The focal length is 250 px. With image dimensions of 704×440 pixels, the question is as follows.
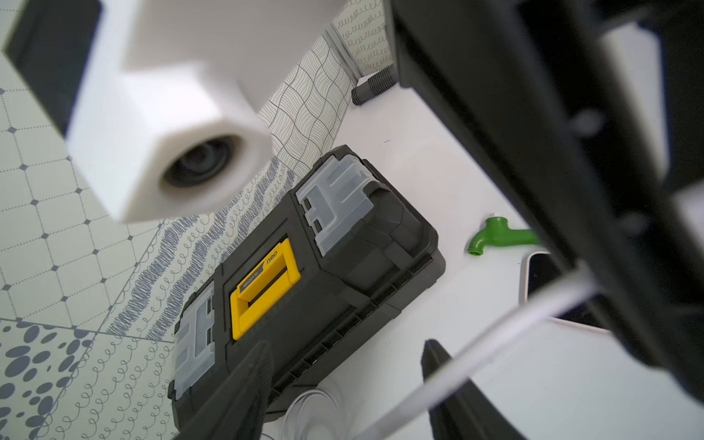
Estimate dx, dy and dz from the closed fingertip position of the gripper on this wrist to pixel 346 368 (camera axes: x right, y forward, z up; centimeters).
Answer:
(-0.3, 29.9, -18.0)

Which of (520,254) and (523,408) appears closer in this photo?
(523,408)

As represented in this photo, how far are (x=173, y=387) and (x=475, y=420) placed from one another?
0.409m

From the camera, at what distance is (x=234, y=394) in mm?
69

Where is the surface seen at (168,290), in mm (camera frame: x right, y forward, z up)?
(-299, 409, -117)

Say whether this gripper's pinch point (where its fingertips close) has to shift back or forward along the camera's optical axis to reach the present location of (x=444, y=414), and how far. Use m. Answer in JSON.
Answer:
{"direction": "back", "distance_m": 0.018}

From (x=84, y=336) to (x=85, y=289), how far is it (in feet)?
0.205

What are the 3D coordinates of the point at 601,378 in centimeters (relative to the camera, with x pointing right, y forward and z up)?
(24.8, 24.1, -15.0)

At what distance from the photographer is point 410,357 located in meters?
0.347

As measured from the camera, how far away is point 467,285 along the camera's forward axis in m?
0.345

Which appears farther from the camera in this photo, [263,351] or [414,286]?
[414,286]

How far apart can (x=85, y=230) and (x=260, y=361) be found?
411 millimetres

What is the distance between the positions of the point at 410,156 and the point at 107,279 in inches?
21.16

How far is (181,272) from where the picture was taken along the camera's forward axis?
42.1 centimetres

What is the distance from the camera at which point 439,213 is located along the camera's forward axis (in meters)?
0.416

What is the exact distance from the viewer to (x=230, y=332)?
30.9 cm

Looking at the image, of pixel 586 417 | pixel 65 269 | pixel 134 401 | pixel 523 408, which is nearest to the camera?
pixel 586 417

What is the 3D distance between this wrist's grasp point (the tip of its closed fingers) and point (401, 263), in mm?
192

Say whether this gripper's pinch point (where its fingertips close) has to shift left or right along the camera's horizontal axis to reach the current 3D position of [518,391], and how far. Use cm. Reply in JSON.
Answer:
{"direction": "right", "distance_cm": 18.7}

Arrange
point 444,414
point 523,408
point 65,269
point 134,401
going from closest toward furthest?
1. point 444,414
2. point 523,408
3. point 65,269
4. point 134,401

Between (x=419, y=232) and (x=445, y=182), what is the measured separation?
0.192 m

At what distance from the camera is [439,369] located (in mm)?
78

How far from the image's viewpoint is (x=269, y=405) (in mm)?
334

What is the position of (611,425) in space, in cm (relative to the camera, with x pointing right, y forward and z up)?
(24.2, 22.6, -18.1)

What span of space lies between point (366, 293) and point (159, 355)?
37.4cm

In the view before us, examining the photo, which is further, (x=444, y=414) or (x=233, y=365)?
(x=233, y=365)

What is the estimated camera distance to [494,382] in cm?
28.5
